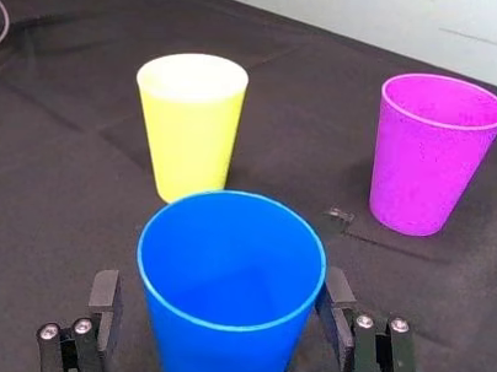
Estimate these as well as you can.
Next: overall length of the purple cup located at (438, 125). In mm, please. Answer in a sentence. The span of the purple cup located at (438, 125) along its longest direction is 94 millimetres.
The purple cup located at (438, 125) vs the blue cup located at (230, 263), which is nearer the lens? Answer in a sentence. Of the purple cup located at (438, 125) and the blue cup located at (230, 263), the camera is closer to the blue cup.
